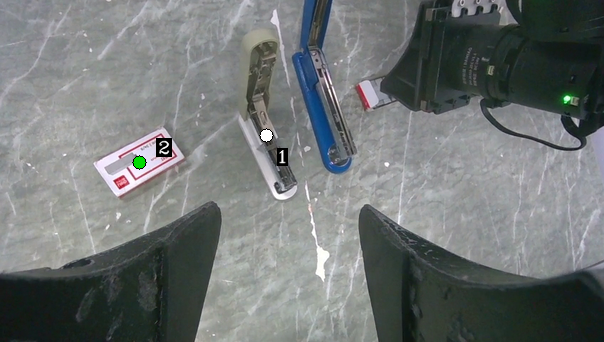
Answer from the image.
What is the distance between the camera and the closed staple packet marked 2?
0.282 meters
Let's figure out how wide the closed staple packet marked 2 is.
0.037 meters
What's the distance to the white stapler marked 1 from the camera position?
0.316 meters
